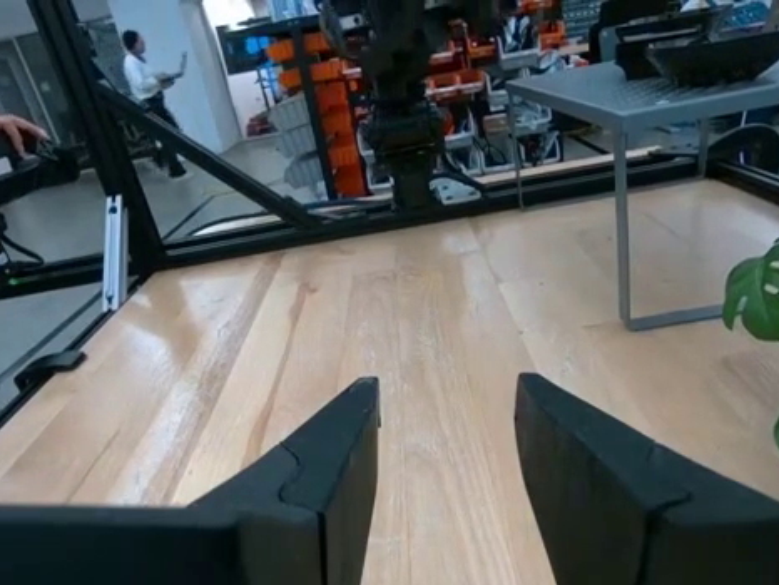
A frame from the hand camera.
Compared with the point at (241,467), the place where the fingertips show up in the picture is higher.
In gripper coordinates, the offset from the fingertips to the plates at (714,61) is 7.7 in right, 3.2 in up and 11.0 in forward.
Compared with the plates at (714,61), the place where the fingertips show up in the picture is lower.
